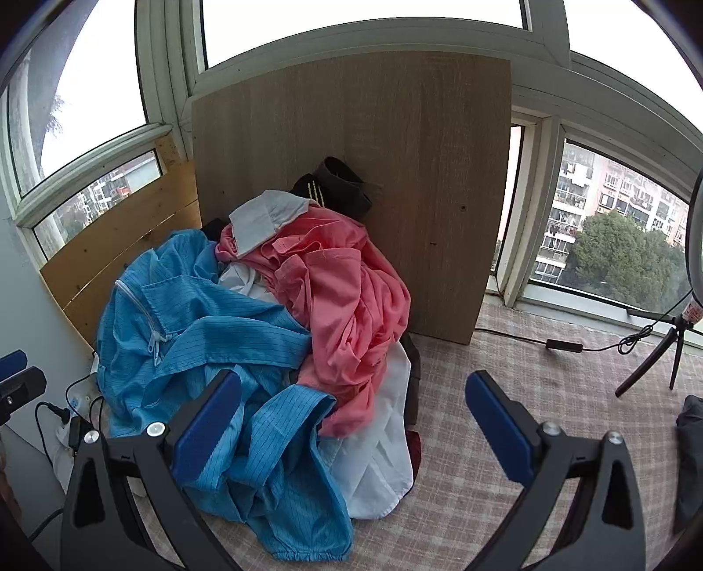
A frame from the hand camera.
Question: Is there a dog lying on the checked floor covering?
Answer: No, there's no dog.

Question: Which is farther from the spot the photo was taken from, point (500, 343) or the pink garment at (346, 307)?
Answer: Point (500, 343)

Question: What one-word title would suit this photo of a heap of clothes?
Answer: Laundry

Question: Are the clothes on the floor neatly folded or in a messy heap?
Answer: They are in a messy, crumpled heap.

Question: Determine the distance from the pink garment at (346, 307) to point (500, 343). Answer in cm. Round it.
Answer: 29 centimetres

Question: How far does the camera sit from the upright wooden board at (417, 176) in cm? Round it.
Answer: 28 centimetres

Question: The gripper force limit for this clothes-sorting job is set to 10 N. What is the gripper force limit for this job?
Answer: The gripper force limit is 10 N.

